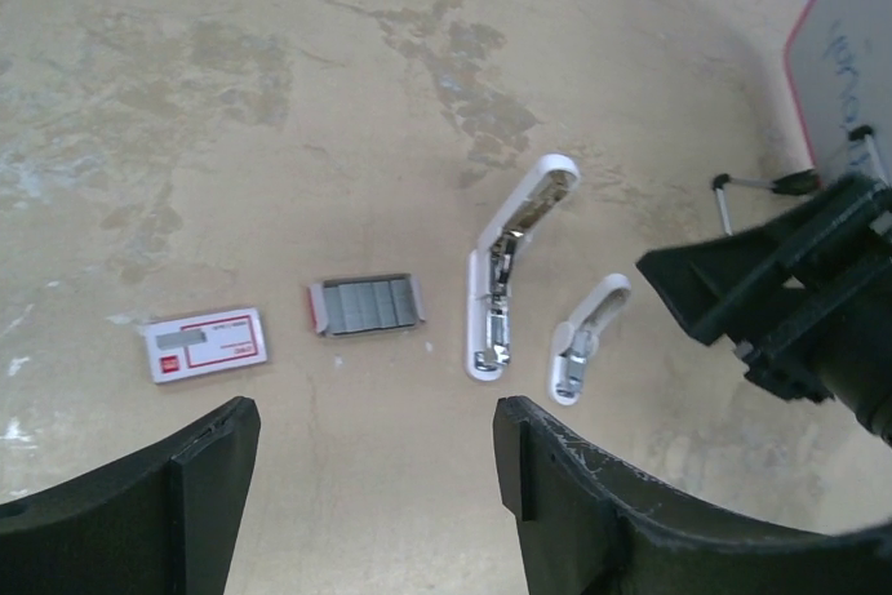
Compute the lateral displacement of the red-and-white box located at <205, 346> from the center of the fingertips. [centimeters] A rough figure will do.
Left by 12 centimeters.

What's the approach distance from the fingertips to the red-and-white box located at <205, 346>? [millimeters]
About 137 millimeters.

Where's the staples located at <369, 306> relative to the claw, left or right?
Left.

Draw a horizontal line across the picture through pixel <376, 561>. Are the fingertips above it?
Yes.

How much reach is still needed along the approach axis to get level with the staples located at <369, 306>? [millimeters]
About 194 millimeters.

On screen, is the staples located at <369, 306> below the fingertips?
No.

